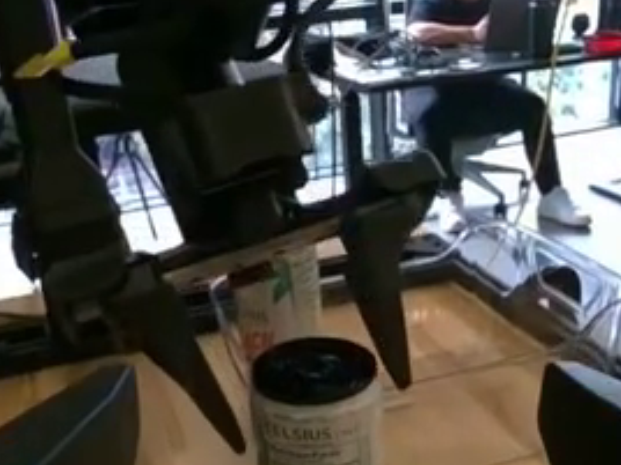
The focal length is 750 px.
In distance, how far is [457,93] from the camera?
121.47 inches

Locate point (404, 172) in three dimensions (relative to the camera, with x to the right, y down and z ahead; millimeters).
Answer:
(42, -27, 339)

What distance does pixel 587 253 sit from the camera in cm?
298.4

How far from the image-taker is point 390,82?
247.0 centimetres

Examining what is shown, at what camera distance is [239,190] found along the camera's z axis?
32.3cm

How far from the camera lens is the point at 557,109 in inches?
155.96

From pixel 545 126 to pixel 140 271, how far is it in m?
3.056

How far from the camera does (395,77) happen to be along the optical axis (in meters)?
2.494

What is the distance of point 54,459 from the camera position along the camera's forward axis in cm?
7.3

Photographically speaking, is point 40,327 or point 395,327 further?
point 40,327

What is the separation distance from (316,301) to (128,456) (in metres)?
0.406

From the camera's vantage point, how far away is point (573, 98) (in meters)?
3.998

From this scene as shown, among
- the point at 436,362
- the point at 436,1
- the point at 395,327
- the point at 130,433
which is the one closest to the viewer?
the point at 130,433

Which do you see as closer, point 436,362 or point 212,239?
point 212,239

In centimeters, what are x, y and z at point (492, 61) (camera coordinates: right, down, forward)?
(62.9, -59.4, 266.3)

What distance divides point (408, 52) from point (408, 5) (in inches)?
27.31

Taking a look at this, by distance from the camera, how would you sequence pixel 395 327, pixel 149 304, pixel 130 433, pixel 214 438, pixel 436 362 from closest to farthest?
pixel 130 433 → pixel 149 304 → pixel 395 327 → pixel 214 438 → pixel 436 362

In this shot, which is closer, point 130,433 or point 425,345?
point 130,433

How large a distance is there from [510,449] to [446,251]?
1.002 feet

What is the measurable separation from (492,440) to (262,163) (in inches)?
12.10

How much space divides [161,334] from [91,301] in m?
0.031

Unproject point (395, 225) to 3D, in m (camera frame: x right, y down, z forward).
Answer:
(0.037, -0.003, 0.335)

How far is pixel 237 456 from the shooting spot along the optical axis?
512 mm
